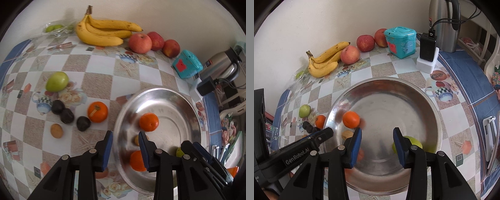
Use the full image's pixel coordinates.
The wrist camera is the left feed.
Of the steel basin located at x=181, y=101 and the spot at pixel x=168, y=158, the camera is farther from the steel basin located at x=181, y=101.
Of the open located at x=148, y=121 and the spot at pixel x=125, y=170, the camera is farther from the open located at x=148, y=121.
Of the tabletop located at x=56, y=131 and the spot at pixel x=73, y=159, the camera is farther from the tabletop located at x=56, y=131.
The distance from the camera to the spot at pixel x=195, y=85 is 264 mm.
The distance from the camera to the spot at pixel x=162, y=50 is 309 mm.
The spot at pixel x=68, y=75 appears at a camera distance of 184 mm.
